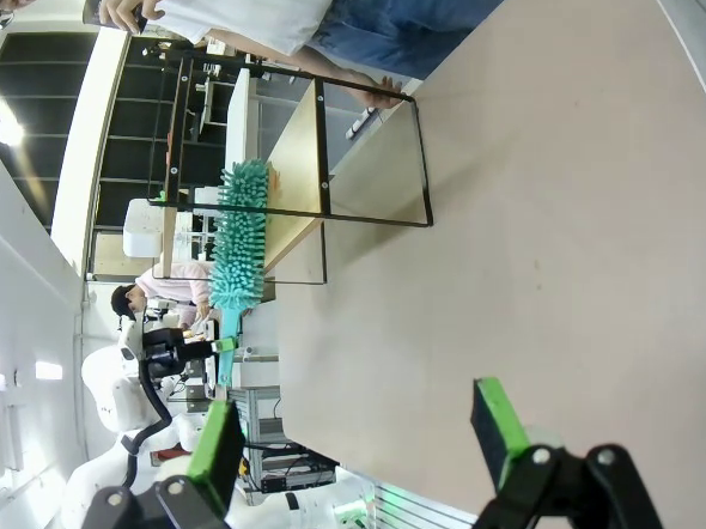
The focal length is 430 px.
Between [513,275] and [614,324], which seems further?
[513,275]

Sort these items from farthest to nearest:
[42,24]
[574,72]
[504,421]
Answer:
[42,24] > [574,72] > [504,421]

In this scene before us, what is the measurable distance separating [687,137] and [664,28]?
3.92 inches

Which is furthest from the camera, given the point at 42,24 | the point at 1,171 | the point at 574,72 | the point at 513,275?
the point at 42,24

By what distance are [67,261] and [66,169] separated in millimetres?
1208

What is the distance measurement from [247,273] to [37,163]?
17.927 feet

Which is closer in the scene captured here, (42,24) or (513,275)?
(513,275)

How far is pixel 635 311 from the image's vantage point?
298mm

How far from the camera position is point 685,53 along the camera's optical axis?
24.0cm

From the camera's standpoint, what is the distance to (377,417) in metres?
0.692

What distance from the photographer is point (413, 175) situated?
619mm

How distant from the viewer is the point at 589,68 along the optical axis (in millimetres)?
335

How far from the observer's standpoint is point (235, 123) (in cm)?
233.3

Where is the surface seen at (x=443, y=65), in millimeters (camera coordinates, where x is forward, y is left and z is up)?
(547, -127, 277)

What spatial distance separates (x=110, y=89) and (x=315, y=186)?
581.1 cm

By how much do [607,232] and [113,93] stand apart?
6148mm

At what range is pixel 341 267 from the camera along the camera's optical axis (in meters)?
0.846

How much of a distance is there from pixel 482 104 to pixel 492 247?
0.566 feet

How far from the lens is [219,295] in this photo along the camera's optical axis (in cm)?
75.6

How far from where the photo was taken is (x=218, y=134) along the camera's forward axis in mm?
5485

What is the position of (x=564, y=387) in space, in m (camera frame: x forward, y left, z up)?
(0.362, -0.200, -0.115)

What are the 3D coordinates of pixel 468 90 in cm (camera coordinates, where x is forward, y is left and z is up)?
(50.3, -14.7, 22.1)

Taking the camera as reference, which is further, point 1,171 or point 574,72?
point 1,171
